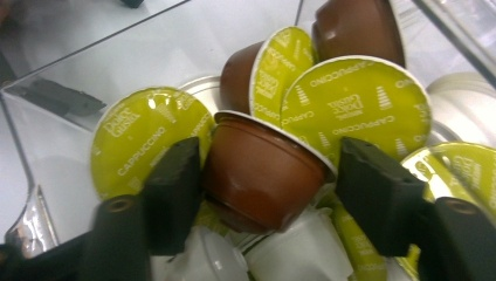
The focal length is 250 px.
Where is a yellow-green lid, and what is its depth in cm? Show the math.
Pixel: (159, 116)
Edge pixels: (90, 165), (205, 108)
Apparent span = √((205 - 90)² + (165 - 108)²) = 128 px
True span ≈ 4.6 cm
Distance from the camera = focal length · true span / apparent span = 250 · 4.6 / 128 = 9.0 cm
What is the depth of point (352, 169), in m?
0.080
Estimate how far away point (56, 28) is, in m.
0.204
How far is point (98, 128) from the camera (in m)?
0.080
